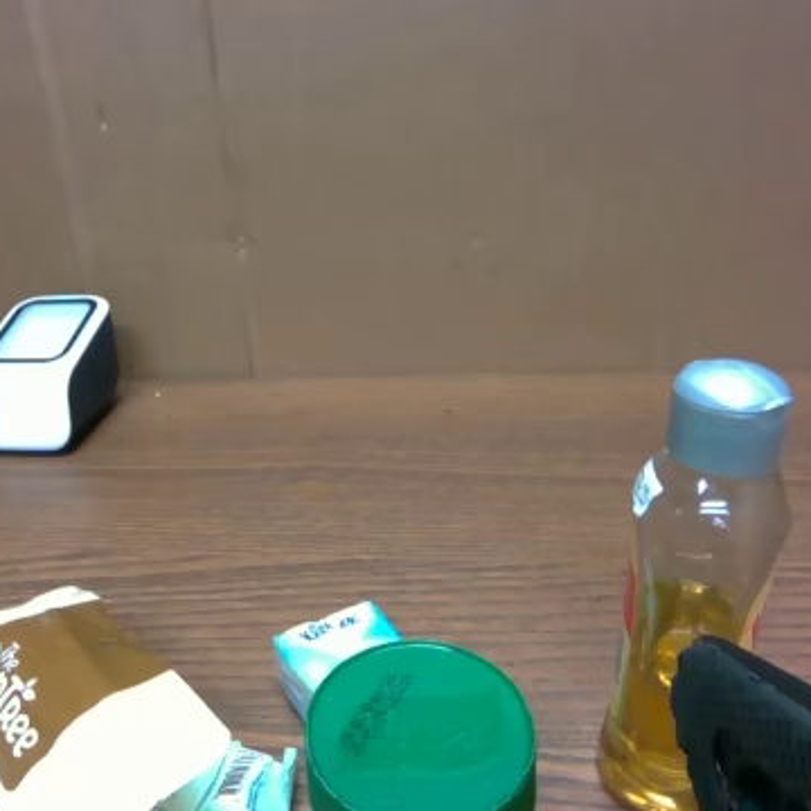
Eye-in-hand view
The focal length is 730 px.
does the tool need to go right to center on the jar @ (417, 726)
yes
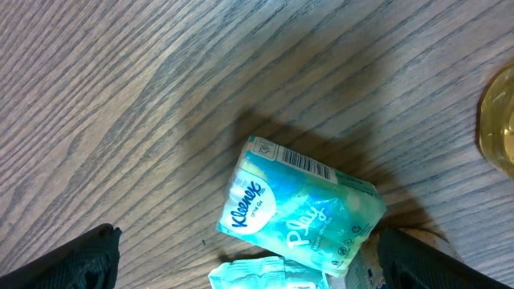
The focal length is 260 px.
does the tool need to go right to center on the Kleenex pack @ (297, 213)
yes
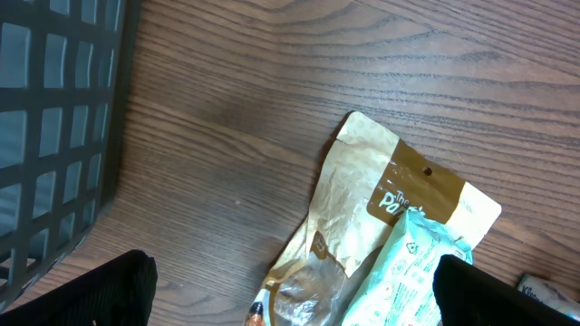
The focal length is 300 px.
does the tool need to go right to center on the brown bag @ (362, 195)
yes
